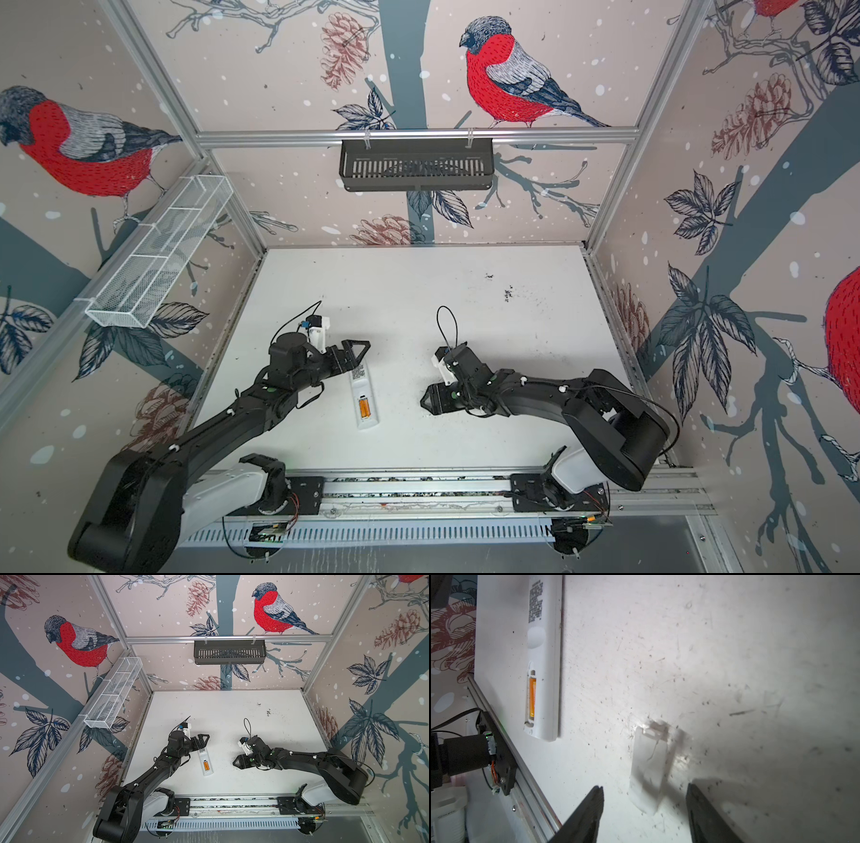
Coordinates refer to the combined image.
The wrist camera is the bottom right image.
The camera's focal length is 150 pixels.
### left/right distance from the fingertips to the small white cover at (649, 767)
Right 4 mm.

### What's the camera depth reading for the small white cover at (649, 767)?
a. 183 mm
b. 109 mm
b. 109 mm

